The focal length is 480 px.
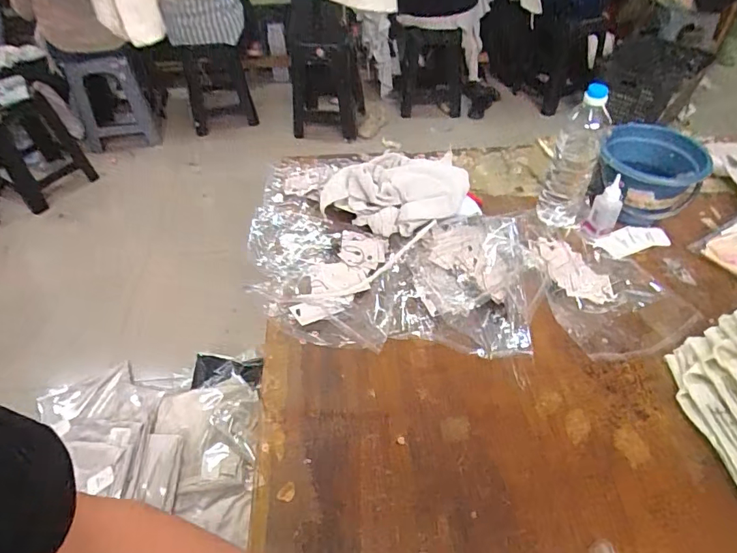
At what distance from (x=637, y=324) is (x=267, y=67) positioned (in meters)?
2.254

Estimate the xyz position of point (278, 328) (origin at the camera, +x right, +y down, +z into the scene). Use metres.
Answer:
(-0.144, 0.084, 0.758)

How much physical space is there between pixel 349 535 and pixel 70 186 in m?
2.171

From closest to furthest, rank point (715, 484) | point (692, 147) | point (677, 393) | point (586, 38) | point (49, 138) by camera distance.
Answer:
1. point (715, 484)
2. point (677, 393)
3. point (692, 147)
4. point (49, 138)
5. point (586, 38)

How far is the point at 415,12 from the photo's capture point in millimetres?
2029

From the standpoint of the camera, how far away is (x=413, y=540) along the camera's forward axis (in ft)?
1.856

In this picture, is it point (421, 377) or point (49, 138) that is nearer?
point (421, 377)

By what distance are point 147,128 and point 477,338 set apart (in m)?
2.393

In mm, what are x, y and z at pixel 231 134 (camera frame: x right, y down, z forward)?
(-770, -799, 2670)

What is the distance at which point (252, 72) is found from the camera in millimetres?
2489

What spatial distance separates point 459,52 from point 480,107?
29.5 centimetres

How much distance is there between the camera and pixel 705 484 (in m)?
0.598

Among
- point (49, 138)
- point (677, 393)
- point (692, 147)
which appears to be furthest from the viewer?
point (49, 138)

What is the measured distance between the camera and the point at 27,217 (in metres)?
2.060

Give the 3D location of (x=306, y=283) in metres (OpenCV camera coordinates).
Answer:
(-0.108, 0.013, 0.838)

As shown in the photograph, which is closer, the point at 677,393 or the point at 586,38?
the point at 677,393

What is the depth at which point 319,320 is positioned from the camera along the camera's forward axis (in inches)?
30.40

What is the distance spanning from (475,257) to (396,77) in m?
1.950

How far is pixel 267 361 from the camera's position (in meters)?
0.732

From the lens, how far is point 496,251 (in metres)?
0.849

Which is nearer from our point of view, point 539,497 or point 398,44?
point 539,497

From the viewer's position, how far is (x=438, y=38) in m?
2.281

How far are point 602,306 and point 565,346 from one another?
11.4 centimetres
